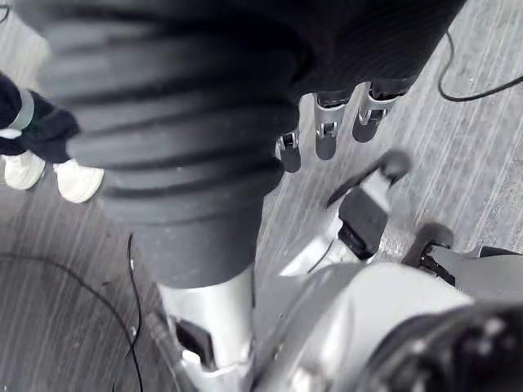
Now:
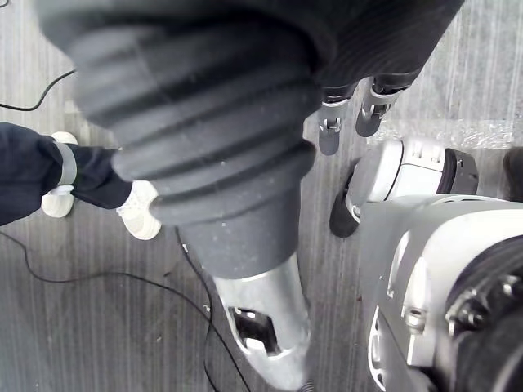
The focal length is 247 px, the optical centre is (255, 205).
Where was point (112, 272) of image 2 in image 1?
[53, 261]
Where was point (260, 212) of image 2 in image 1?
moved
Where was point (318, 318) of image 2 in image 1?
hidden
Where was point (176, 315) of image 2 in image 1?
[101, 326]
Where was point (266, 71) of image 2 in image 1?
on the gripper
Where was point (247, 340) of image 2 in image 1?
on the gripper
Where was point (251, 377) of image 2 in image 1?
out of view
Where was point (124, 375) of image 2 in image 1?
[32, 366]
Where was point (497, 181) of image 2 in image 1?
hidden
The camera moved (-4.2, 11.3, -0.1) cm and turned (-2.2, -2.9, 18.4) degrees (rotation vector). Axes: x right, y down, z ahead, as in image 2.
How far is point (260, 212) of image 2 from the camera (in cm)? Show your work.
Same point in image 1: it moved, so can't triangulate
Estimated depth ≈ 5.7 cm
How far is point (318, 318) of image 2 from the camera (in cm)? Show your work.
Same point in image 1: hidden, so can't triangulate
Estimated depth ≈ 67.4 cm
